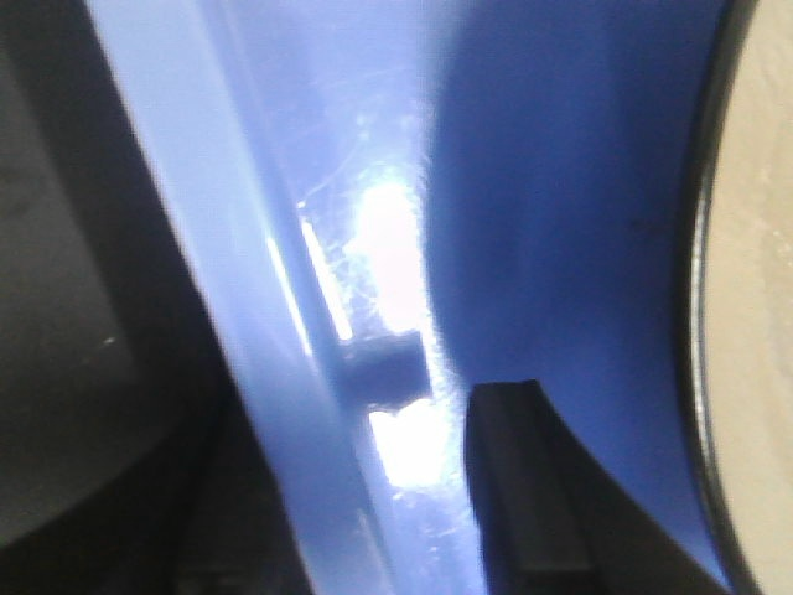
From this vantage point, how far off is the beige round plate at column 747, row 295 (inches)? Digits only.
4.9
